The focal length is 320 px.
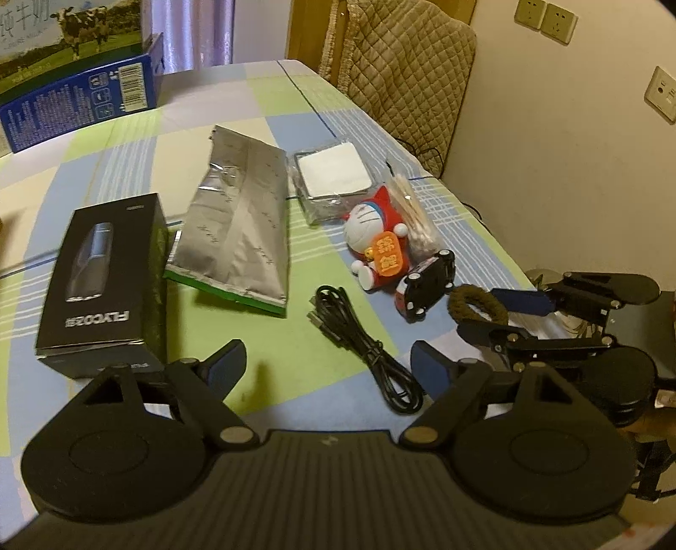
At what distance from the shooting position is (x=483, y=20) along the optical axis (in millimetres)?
574

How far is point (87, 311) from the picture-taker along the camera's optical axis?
0.139m

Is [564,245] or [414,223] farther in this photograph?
[564,245]

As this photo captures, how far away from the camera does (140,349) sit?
142mm

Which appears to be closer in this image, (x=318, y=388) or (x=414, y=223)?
(x=318, y=388)

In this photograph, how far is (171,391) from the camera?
0.082m

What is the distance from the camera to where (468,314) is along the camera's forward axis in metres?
0.211

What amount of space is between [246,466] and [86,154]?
42.5cm

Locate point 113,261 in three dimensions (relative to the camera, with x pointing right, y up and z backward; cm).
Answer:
(-13.5, 0.4, -16.4)

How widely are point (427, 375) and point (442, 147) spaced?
0.869 m

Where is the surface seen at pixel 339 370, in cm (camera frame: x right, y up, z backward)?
(0.6, -6.4, -18.9)

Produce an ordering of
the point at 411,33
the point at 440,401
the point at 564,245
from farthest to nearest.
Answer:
1. the point at 564,245
2. the point at 411,33
3. the point at 440,401

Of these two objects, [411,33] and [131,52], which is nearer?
[131,52]

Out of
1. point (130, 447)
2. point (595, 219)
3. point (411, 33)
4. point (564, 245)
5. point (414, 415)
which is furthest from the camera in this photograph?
point (564, 245)

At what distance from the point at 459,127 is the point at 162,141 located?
80.2 centimetres

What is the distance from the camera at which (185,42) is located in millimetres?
996

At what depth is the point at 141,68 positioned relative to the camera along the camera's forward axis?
0.320 m

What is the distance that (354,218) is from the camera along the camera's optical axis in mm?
227

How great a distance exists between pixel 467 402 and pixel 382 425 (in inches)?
4.50

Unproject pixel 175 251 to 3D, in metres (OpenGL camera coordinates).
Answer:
(-0.095, 0.010, -0.178)

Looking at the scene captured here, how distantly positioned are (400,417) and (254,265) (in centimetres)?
13.4

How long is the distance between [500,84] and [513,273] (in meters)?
0.655

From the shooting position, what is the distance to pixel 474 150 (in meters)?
0.789
